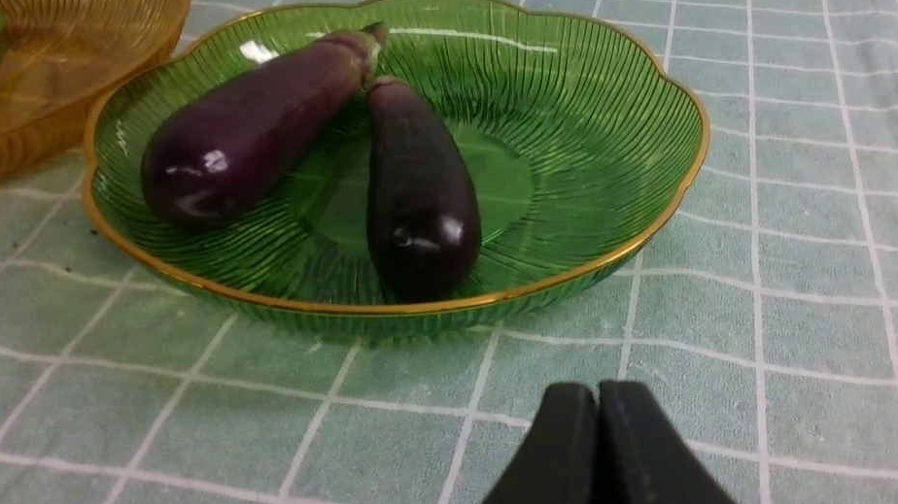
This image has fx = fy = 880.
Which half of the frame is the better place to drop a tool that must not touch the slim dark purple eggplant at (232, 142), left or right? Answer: right
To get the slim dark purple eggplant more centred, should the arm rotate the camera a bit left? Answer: yes
